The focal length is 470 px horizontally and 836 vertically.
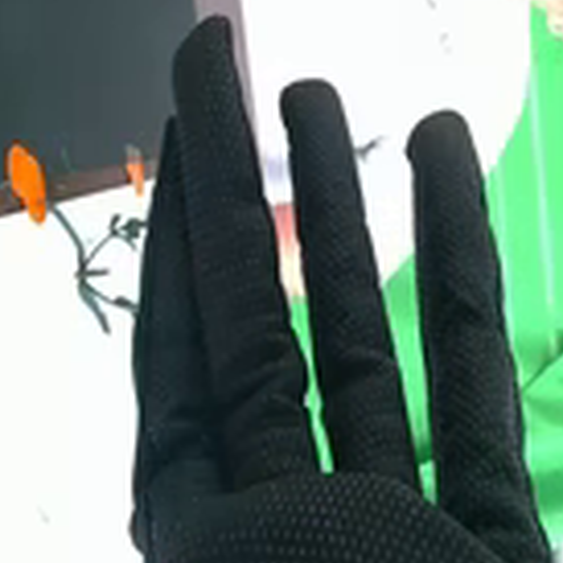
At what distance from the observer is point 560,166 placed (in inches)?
47.01

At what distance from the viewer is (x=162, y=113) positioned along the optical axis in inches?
13.11

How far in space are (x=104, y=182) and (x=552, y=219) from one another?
128.4 cm

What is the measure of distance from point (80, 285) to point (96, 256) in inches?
0.63

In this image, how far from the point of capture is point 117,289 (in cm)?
27.4

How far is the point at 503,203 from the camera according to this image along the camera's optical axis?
1245 millimetres

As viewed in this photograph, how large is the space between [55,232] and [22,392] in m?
0.046

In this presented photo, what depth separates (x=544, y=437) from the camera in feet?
4.269

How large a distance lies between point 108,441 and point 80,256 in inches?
2.22

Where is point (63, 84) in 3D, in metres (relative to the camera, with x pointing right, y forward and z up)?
(-0.107, 0.243, 0.055)

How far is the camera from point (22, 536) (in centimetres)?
20.2

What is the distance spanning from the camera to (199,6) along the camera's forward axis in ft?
1.319

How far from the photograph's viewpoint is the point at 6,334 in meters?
0.202

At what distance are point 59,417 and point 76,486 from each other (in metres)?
0.021

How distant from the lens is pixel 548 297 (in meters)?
1.258

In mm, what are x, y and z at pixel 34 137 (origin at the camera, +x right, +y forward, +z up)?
(-110, 223, 37)

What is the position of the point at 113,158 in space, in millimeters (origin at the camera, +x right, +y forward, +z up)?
(-95, 277, 40)

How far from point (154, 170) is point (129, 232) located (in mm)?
40
